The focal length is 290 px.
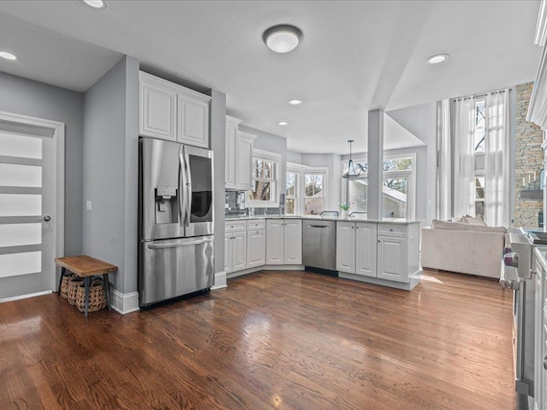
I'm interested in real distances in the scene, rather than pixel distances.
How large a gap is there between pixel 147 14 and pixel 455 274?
536 cm

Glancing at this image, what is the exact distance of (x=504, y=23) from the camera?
2.36 m

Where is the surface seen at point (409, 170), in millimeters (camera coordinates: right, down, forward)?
(3530, -907, 7750)

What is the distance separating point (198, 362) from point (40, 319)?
1.83 metres

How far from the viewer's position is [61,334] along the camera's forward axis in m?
2.38

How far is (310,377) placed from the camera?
1.85 meters

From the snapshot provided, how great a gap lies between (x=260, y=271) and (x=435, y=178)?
19.4ft

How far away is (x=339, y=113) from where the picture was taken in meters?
4.80

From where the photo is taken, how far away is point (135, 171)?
293cm

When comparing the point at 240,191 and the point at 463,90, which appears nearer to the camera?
the point at 463,90

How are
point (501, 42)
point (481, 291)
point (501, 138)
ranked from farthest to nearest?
point (501, 138) → point (481, 291) → point (501, 42)

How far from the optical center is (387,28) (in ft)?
7.93

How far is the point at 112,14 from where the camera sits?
2229mm

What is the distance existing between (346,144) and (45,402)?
7000 millimetres

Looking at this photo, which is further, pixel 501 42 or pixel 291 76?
pixel 291 76

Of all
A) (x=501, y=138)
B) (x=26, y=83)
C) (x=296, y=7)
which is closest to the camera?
(x=296, y=7)

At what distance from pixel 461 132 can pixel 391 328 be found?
7452 mm

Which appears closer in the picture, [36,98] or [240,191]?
[36,98]

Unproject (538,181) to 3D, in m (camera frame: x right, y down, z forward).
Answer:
(5.85, -0.51, 6.65)

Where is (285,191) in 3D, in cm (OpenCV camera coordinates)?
(25, -30, 652)

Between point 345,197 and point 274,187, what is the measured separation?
3356 millimetres

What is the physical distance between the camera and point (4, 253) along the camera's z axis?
3.19 meters

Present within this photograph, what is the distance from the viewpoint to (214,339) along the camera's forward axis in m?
2.34
